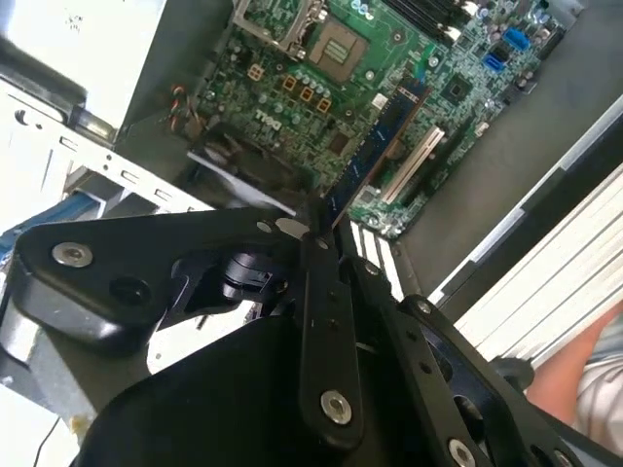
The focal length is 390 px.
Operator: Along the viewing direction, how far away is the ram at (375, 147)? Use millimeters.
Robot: 137 millimeters.
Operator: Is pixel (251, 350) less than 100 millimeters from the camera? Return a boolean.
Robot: True
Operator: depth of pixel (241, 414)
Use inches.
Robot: 2.5 inches.
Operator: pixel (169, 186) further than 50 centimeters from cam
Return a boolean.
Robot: False
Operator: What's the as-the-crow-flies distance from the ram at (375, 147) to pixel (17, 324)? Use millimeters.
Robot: 112 millimeters.
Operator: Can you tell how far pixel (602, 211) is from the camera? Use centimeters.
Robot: 42.2 centimeters.
